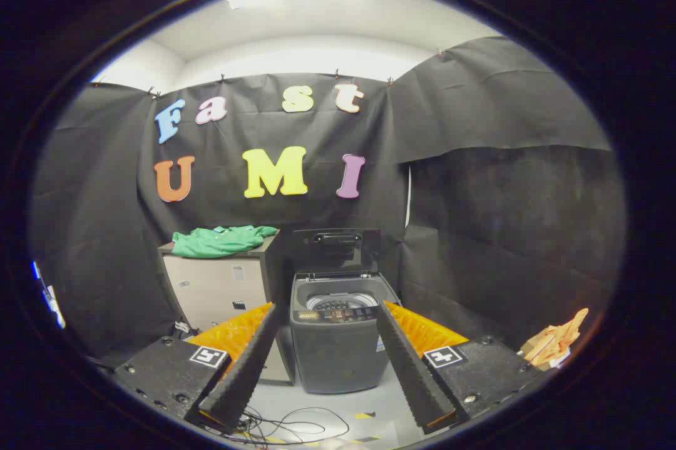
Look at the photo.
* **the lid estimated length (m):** 0.370
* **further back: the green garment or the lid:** lid
